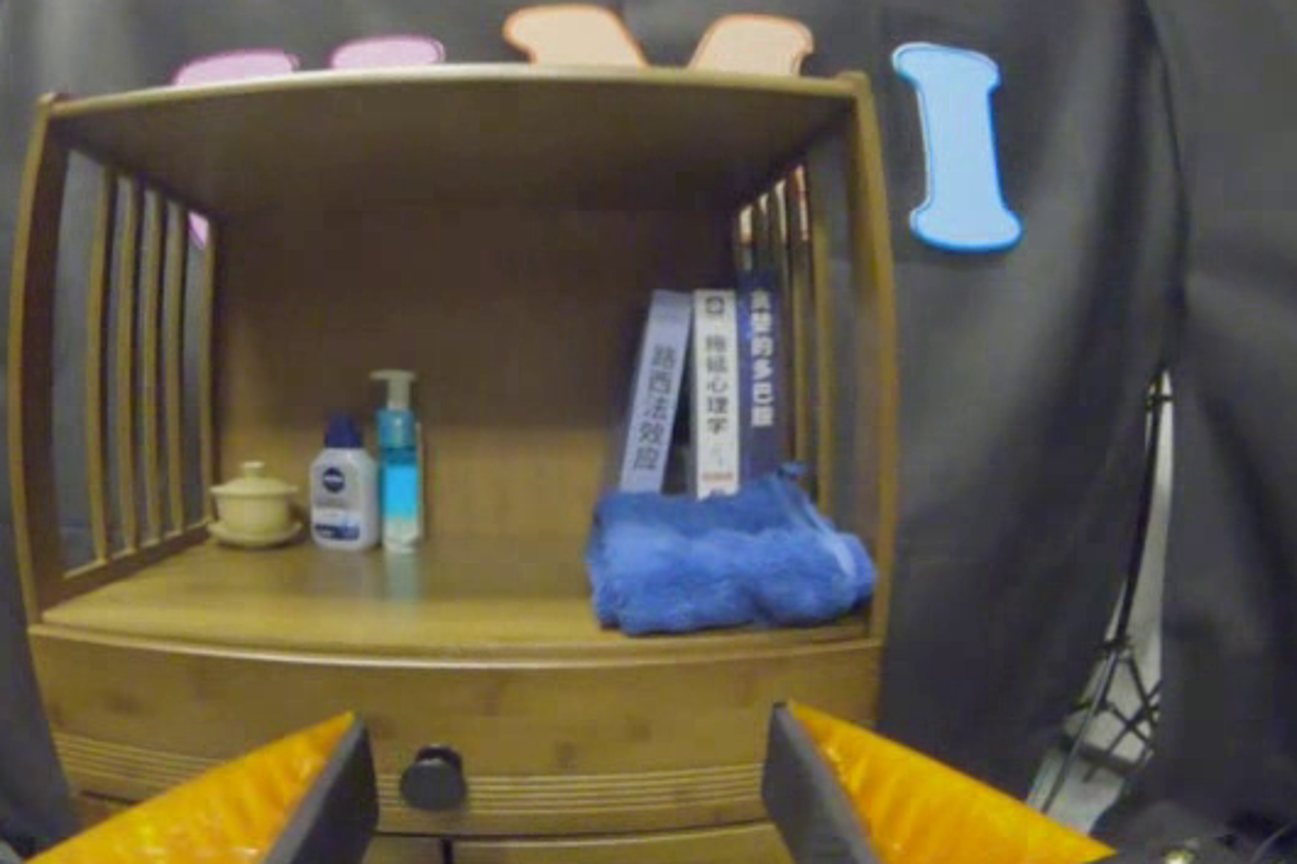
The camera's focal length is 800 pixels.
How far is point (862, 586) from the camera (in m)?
0.44
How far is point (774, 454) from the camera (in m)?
0.62
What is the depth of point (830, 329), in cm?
55.5
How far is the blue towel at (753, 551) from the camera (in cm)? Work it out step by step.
Actual size ≈ 16.6 cm
Edge pixels: (588, 563), (861, 544)
Size in pixels = √((861 − 588)² + (563 − 544)²) = 274 px
Distance = focal length × actual size ÷ size in pixels = 800 × 16.6 ÷ 274 = 48.5 cm
